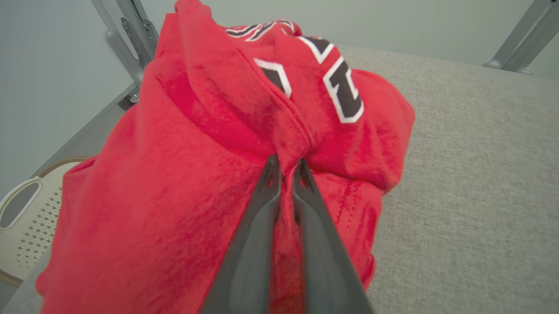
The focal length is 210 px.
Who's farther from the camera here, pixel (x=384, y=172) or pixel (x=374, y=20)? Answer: pixel (x=374, y=20)
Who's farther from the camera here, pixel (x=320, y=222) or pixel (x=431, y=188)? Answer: pixel (x=431, y=188)
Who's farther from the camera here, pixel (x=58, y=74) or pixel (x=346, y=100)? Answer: pixel (x=58, y=74)
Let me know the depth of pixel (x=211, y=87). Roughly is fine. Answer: ~10 centimetres
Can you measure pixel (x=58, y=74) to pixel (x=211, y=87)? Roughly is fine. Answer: ~68 centimetres
